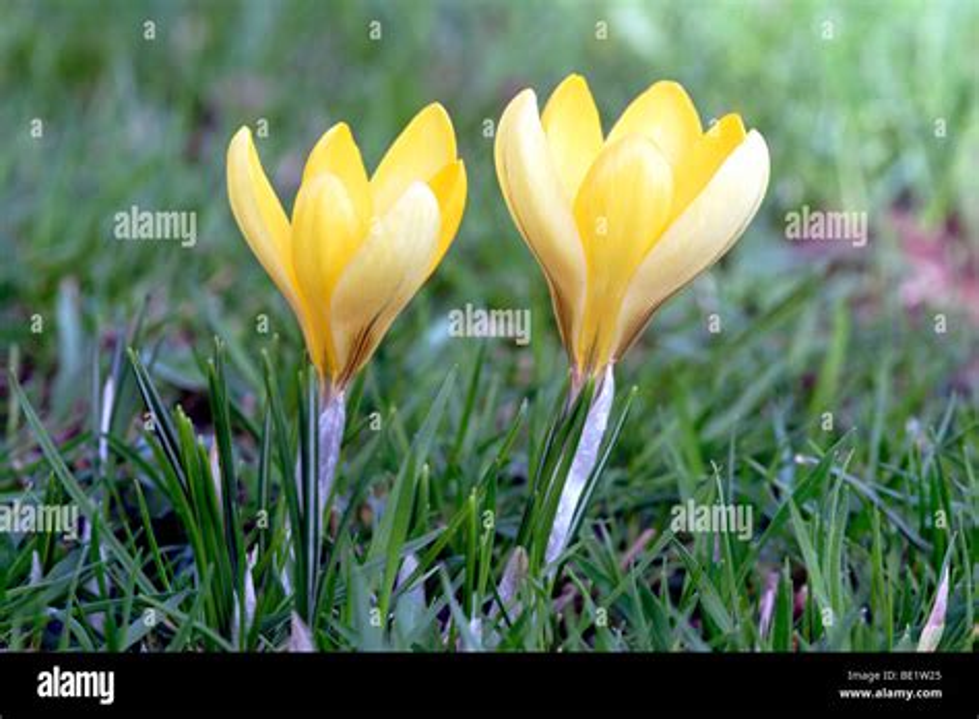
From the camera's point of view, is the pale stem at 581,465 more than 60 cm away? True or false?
false
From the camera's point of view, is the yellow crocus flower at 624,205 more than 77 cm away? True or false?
false
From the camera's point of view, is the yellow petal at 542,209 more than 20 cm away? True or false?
true
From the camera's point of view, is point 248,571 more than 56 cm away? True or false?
false
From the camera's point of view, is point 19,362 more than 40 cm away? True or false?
true
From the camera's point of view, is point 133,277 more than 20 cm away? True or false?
true
